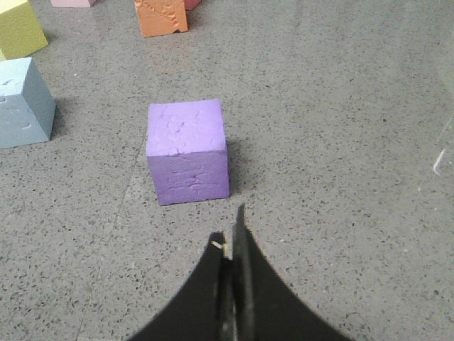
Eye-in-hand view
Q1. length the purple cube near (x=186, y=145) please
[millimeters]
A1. 81 mm

